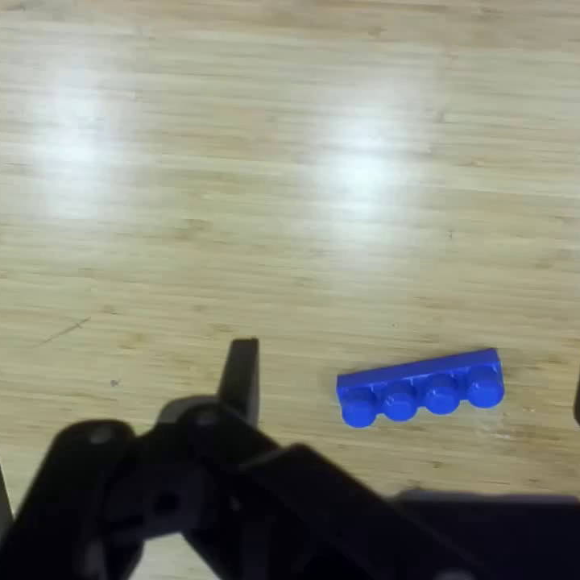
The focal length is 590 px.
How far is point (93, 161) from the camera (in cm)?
41.5
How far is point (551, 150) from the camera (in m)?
0.39
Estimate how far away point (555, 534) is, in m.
0.09
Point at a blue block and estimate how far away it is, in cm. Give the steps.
Position in the image: (419, 385)
Opposite edges: (339, 404), (503, 375)
Apparent span = sqrt((503 - 339)^2 + (404 - 375)^2) = 167 px
Real span ≈ 12.4 cm
Depth = focal length * real span / apparent span = 590 * 12.4 / 167 = 43.8 cm
